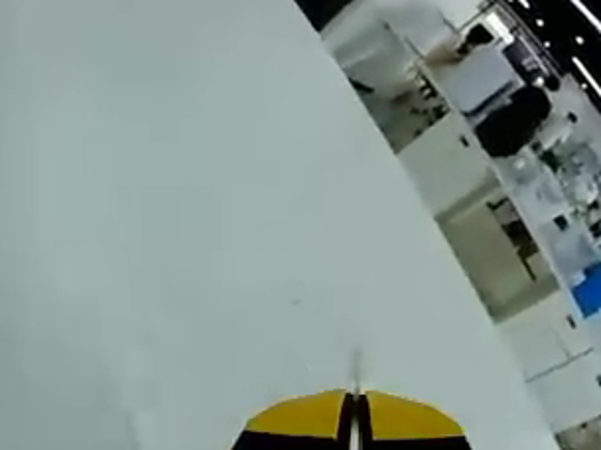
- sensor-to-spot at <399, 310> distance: 690 millimetres
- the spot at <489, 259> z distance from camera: 3730 millimetres
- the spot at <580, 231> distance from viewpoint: 2017 millimetres
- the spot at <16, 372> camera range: 269 millimetres
